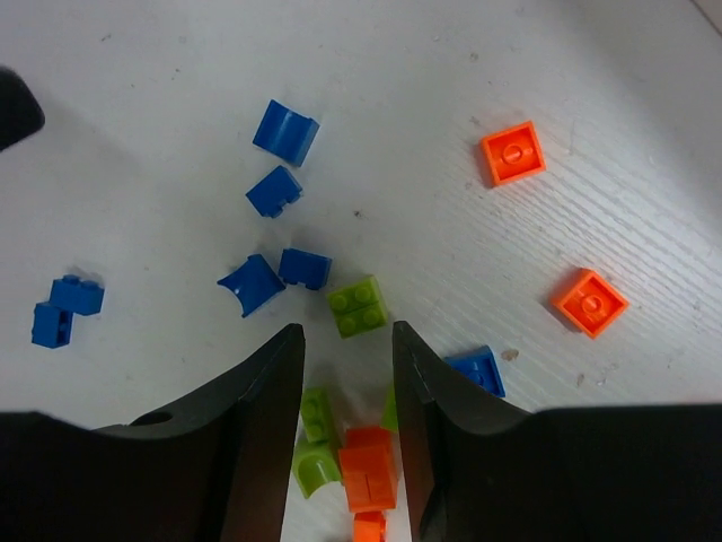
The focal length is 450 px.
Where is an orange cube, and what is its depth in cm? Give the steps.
Location: (367, 456)
Edge pixels: (342, 473), (394, 465)
Size in pixels = sqrt((394 - 342)^2 + (473 - 465)^2) = 53 px
Real size ≈ 1.8 cm
Distance = focal length * real size / size in pixels = 450 * 1.8 / 53 = 15.3 cm
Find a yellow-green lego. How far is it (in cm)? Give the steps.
Location: (314, 465)
Edge pixels: (305, 441), (324, 484)
Size in pixels = sqrt((324 - 305)^2 + (484 - 441)^2) = 47 px
Real size ≈ 1.6 cm
Distance = focal length * real size / size in pixels = 450 * 1.6 / 47 = 15.3 cm
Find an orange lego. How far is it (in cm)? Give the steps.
Location: (512, 151)
Edge pixels: (489, 162), (539, 145)
Size in pixels = sqrt((539 - 489)^2 + (162 - 145)^2) = 53 px
Real size ≈ 1.6 cm
Distance = focal length * real size / size in pixels = 450 * 1.6 / 53 = 13.6 cm
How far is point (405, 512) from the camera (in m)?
0.162
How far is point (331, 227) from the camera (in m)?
0.154
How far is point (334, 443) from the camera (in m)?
0.156
